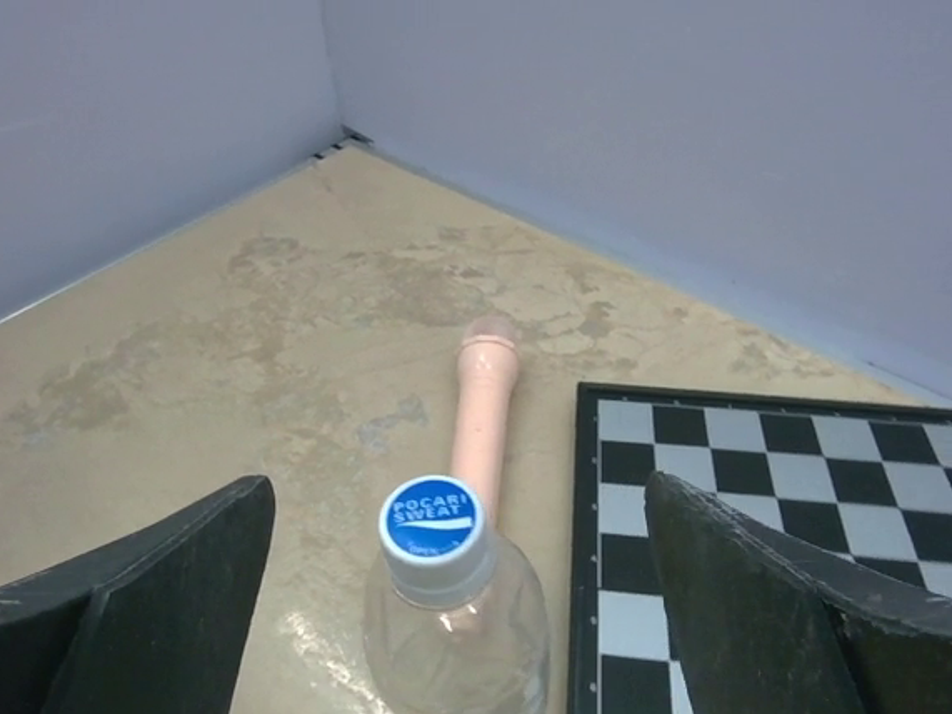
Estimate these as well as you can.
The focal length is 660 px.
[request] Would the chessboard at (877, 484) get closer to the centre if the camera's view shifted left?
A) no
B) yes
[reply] A
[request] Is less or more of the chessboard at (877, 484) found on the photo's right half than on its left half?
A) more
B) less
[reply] A
